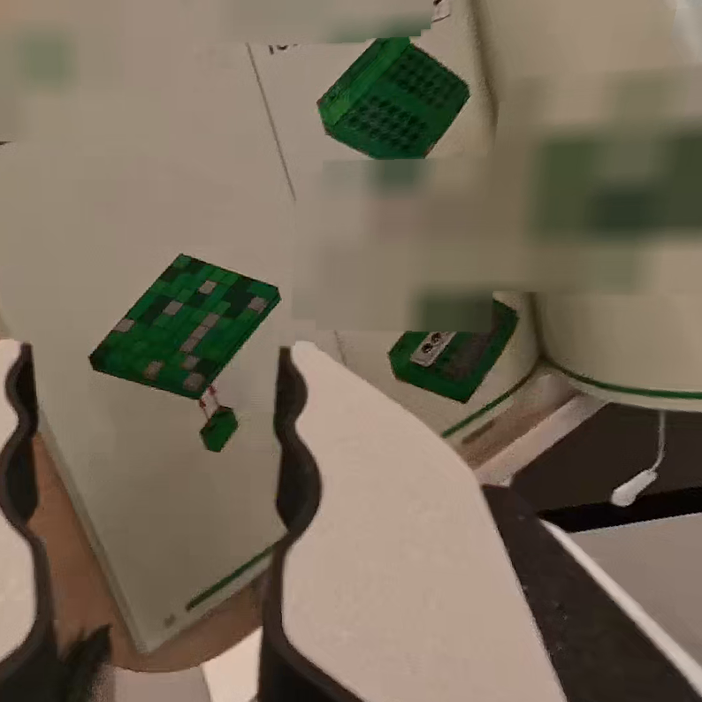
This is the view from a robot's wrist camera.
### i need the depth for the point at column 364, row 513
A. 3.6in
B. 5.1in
A

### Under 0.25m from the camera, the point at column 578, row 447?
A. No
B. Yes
A

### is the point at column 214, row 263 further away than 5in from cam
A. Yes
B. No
A

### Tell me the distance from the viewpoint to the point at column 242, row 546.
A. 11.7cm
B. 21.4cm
B

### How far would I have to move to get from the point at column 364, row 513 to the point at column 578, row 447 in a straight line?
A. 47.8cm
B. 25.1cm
A

